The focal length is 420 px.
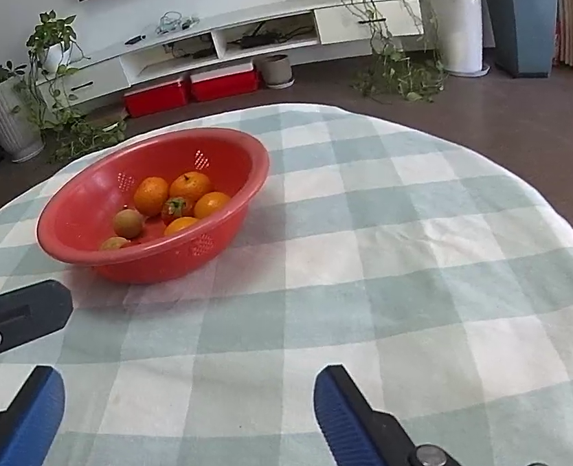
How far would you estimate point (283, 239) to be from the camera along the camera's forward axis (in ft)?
1.074

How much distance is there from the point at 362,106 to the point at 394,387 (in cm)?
171.0

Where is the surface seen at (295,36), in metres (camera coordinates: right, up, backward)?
(0.088, 1.014, -2.025)

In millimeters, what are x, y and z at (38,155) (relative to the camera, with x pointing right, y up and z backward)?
(-1416, 481, -2123)

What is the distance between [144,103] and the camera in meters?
2.151

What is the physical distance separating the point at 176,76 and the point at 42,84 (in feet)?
2.442

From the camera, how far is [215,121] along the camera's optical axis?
0.558 m

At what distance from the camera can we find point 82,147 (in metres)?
1.964

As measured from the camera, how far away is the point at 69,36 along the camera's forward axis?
1.891 metres

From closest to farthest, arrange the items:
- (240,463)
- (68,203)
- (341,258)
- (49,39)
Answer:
1. (240,463)
2. (341,258)
3. (68,203)
4. (49,39)

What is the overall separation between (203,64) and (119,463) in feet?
6.814

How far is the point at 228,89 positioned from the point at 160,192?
1895mm

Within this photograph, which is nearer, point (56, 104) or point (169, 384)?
point (169, 384)

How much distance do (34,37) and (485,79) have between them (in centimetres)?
237.4

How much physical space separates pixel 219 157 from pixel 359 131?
17.2cm

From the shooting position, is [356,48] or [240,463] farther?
[356,48]

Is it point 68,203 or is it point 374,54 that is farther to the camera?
point 374,54

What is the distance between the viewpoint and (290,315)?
26.2cm

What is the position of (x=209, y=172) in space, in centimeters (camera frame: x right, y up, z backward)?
(-7.2, 5.8, -39.3)

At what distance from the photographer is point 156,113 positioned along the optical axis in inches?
86.20

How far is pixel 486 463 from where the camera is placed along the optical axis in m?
0.164

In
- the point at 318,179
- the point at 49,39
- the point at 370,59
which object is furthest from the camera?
the point at 370,59

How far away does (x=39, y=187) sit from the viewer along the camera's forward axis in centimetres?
50.3
